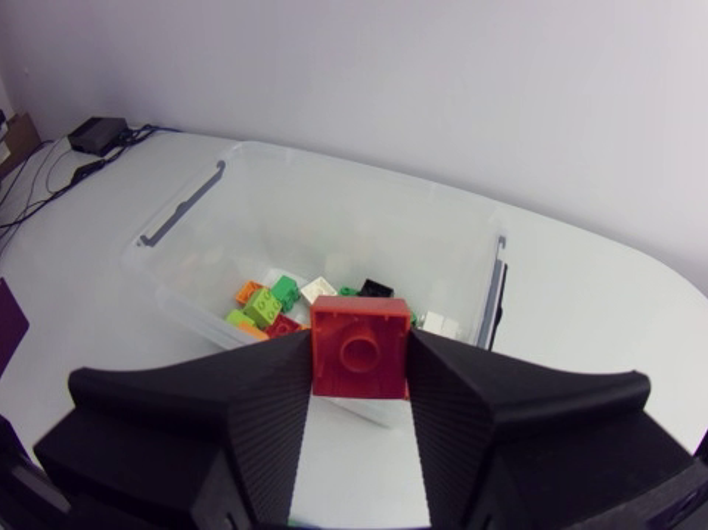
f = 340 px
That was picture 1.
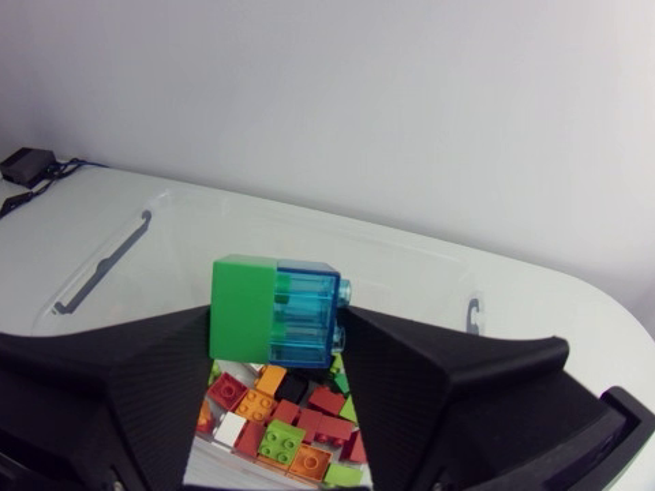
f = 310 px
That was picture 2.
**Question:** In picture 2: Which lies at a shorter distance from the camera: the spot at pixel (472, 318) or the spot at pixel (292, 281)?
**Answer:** spot at pixel (292, 281)

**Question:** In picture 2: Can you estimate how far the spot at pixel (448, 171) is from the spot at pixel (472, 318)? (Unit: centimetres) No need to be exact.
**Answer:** 31

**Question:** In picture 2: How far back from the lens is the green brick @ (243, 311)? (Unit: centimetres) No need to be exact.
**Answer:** 10

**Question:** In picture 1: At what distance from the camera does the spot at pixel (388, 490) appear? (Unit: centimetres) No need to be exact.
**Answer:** 27

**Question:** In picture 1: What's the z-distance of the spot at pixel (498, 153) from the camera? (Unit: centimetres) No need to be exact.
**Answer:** 48

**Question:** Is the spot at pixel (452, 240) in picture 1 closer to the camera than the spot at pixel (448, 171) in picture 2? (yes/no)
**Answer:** yes

